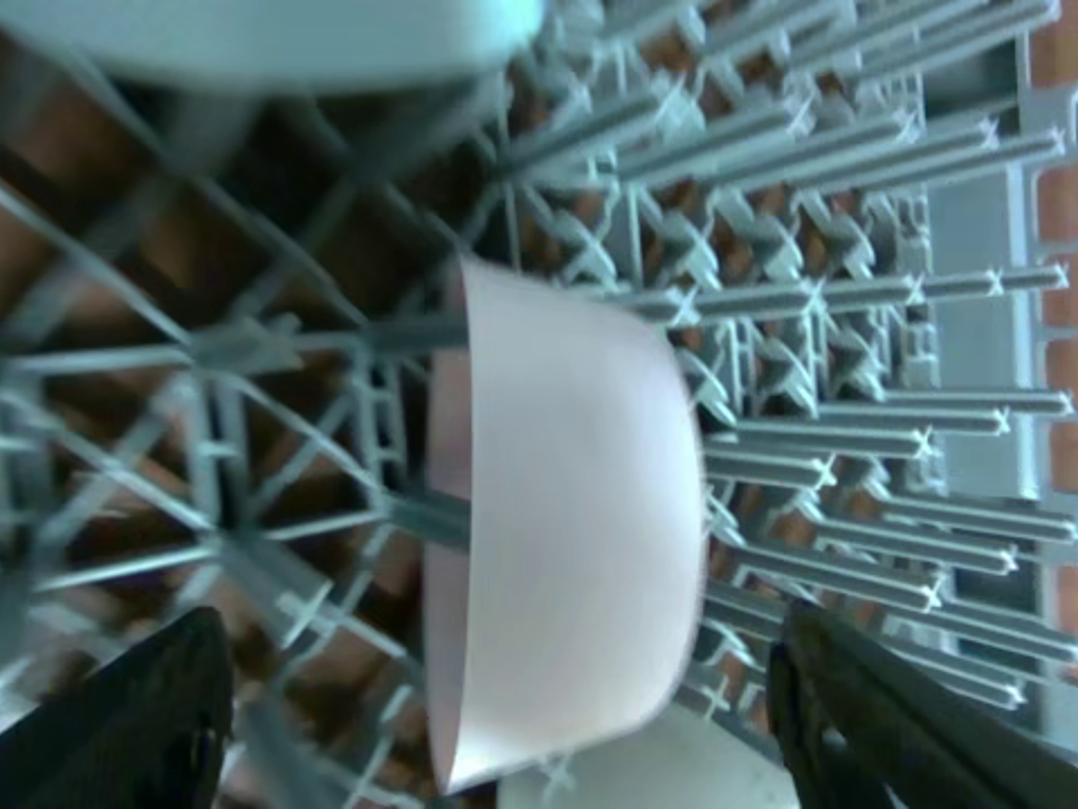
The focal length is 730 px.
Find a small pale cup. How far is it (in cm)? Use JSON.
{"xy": [567, 520], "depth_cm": 13.1}
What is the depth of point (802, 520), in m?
0.332
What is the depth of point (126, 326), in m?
0.196
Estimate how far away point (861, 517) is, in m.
0.336
